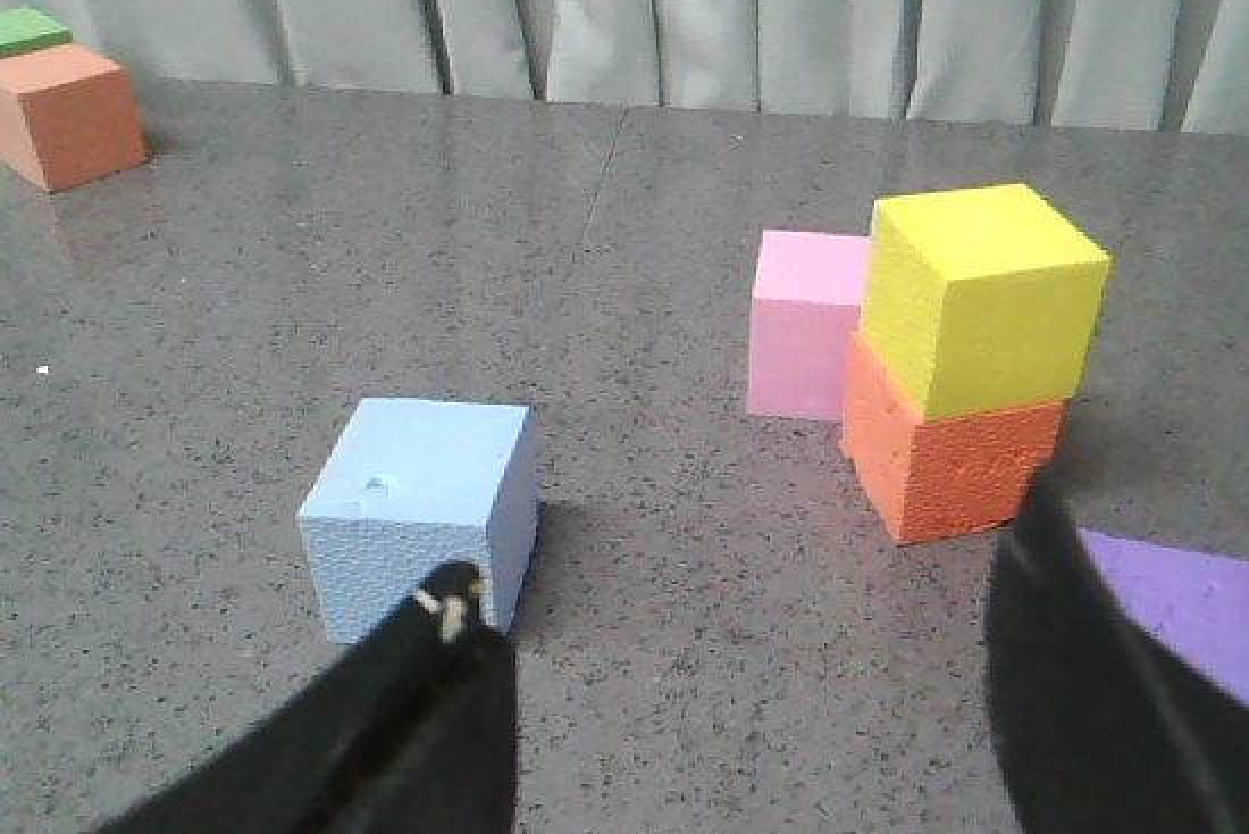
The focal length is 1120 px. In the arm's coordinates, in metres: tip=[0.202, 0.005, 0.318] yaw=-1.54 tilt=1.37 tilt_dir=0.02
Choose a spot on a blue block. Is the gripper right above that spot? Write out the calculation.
Blue block: at (425, 482)
Where the gripper would land: below the image
Error right in the image ~ -0.100 m
Error up in the image ~ 0.199 m
Image right, in the arm's axes = (cos(yaw), sin(yaw)) = (cos(-1.54), sin(-1.54)) = (0.031, -1.000)
Image up, in the arm's axes = (-sin(yaw), cos(yaw)) = (1.000, 0.031)
Move = error right * image right + error up * image up = -0.100 * (0.031, -1.000) + 0.199 * (1.000, 0.031) = (0.196, 0.106) m
Target = tip + move = (0.202, 0.005) + (0.196, 0.106) = (0.398, 0.111) m
Distance to move = sqrt(0.196**2 + 0.106**2) = 0.223 m
Lined up (within 0.02 m)? 0.223 >= 0.02, so no
